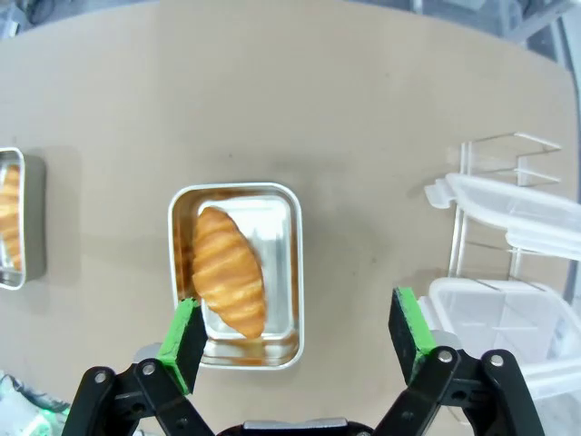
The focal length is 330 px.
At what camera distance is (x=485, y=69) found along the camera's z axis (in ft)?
1.089

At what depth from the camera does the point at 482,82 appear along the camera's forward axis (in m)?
0.334

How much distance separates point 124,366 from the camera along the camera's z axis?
1.234ft

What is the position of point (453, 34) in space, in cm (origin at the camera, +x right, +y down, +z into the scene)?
(20.4, -24.0, 32.9)

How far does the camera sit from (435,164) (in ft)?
1.135

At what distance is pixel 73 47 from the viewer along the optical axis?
0.339 metres

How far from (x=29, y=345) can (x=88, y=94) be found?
0.394 meters

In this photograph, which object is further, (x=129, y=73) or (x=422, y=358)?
(x=129, y=73)

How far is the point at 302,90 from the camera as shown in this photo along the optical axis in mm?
341

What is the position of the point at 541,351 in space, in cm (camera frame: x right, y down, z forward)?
(36.9, 18.4, 35.9)

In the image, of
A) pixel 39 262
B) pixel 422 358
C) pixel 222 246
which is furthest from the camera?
pixel 39 262

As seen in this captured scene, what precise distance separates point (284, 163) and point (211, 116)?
9.9cm

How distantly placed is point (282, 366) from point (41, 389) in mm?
432

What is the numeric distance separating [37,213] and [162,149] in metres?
0.198

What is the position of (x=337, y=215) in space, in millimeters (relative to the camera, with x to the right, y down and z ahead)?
(50, -11, 353)

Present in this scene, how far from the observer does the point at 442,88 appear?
33.7cm

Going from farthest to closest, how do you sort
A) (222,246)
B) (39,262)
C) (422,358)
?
(39,262) > (222,246) > (422,358)

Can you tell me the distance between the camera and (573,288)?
0.348 m

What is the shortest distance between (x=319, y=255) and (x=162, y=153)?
8.31 inches

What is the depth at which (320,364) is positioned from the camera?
36.9cm

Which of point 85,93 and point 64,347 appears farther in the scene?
point 64,347
